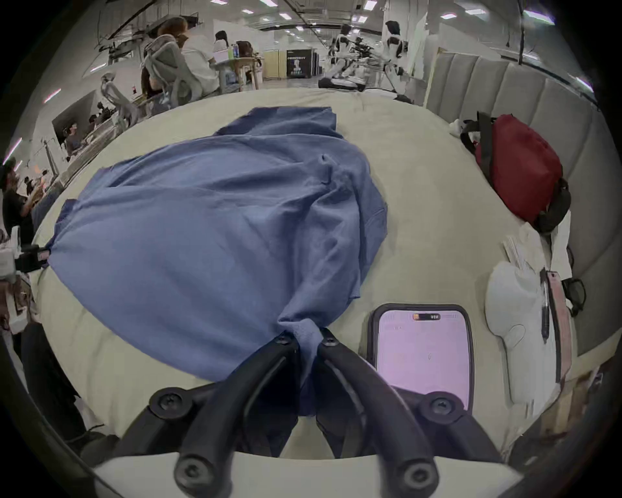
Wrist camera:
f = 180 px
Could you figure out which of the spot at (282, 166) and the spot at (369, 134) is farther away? It would be the spot at (369, 134).
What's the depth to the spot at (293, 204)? Approximately 14.6 cm.
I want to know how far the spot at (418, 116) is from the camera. I'd say 45.5 cm.
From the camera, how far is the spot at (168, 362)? The spot at (168, 362) sits about 8.9 cm away.
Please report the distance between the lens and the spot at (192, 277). The spot at (192, 277) sits about 11.7 cm away.
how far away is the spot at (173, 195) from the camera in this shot Depth: 16.5 cm.
